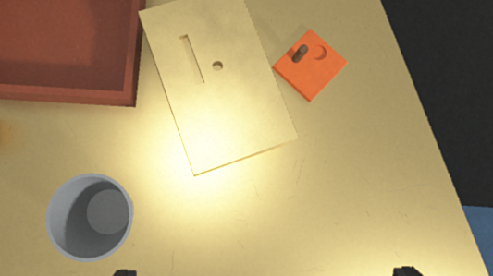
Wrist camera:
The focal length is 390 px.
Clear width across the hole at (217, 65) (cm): 1
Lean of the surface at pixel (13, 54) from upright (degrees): 90
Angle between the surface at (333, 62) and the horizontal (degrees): 0
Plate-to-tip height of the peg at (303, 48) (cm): 3
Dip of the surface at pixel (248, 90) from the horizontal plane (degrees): 0
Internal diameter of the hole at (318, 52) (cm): 2
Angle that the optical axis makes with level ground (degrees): 79
